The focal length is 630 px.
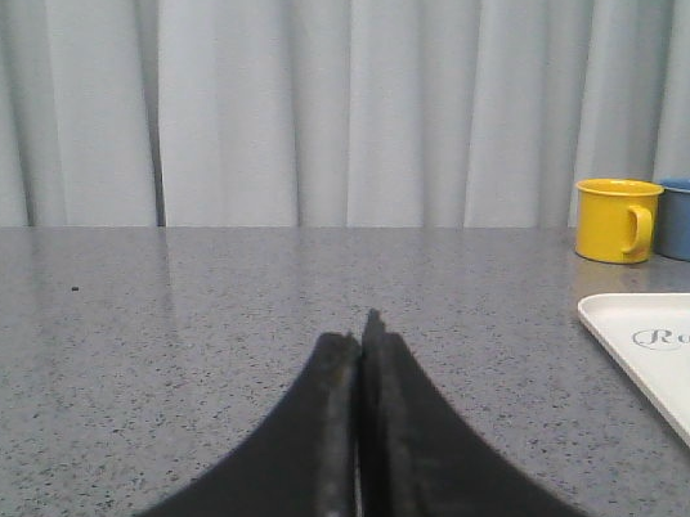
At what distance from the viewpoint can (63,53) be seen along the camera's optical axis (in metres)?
0.665

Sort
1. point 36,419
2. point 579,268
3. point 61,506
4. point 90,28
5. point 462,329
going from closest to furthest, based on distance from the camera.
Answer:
point 61,506
point 36,419
point 462,329
point 579,268
point 90,28

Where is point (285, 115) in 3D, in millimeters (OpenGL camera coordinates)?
(-65, 157, -687)

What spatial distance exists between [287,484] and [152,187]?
691mm

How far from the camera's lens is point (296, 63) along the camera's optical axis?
682mm

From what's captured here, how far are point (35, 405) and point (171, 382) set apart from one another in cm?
7.1

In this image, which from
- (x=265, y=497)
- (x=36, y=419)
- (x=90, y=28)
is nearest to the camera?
(x=265, y=497)

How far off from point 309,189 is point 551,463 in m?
0.486

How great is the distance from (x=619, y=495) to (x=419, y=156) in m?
0.485

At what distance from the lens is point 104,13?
653 millimetres

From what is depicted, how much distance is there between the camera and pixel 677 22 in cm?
65.8

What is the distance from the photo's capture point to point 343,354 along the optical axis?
10.9 cm

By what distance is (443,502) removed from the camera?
0.219 ft

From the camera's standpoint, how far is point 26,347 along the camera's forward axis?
0.424m

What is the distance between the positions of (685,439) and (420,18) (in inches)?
19.97

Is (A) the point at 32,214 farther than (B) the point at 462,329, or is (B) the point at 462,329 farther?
(A) the point at 32,214

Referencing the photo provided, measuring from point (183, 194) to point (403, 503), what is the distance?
68.0cm

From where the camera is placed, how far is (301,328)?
0.446 m

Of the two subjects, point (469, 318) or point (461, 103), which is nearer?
point (469, 318)

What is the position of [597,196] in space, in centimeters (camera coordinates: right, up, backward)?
(23.8, 5.9, -58.9)

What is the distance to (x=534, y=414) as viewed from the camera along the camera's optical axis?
333 mm

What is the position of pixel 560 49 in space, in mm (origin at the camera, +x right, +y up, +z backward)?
(235, 228, -677)

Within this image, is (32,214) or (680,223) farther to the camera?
(32,214)
